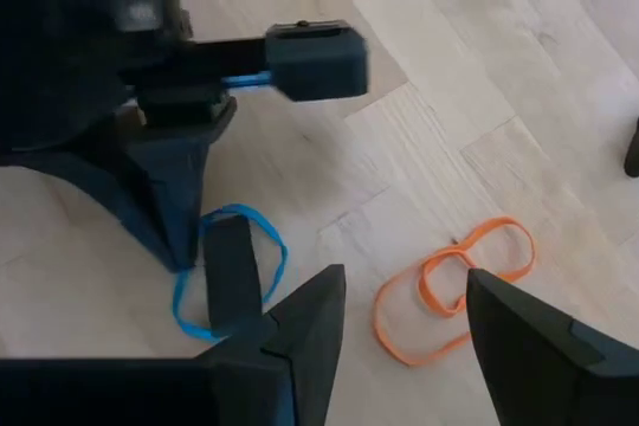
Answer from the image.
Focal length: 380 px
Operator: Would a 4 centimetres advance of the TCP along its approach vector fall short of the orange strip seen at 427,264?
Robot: Yes
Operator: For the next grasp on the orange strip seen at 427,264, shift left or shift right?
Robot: Right
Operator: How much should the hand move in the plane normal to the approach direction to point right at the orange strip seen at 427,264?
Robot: Right: 1.7 centimetres, down: 4.0 centimetres
